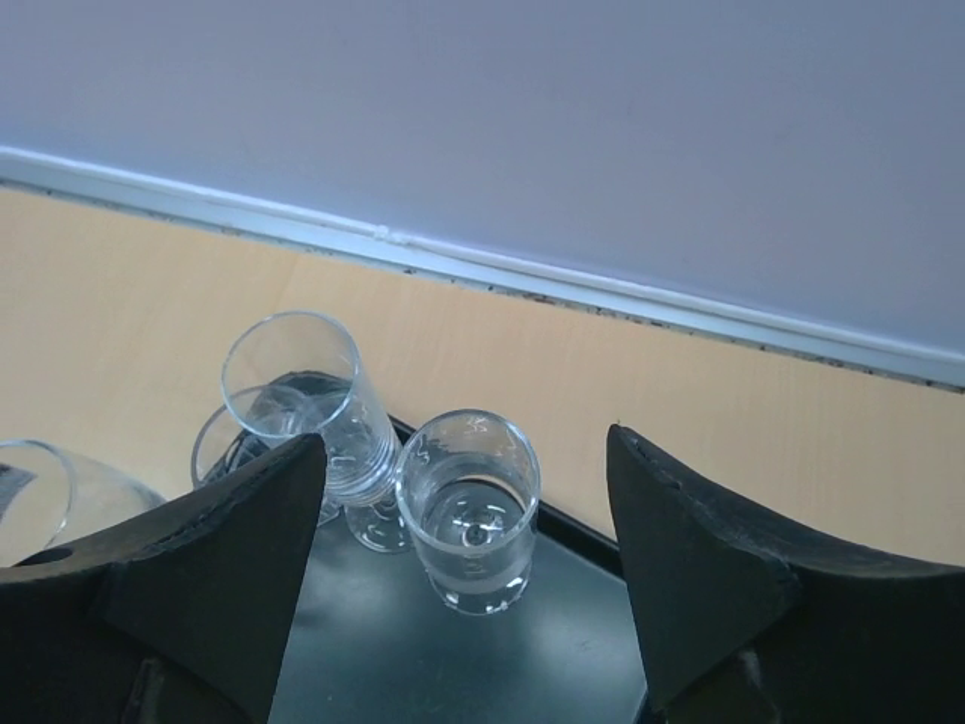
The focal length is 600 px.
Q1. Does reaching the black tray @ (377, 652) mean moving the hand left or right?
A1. Left.

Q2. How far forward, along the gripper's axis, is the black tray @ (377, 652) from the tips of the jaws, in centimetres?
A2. 2.4 centimetres.

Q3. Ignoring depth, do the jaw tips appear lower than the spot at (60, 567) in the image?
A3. No.

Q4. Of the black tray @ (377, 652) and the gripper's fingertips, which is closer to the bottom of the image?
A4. The black tray @ (377, 652).

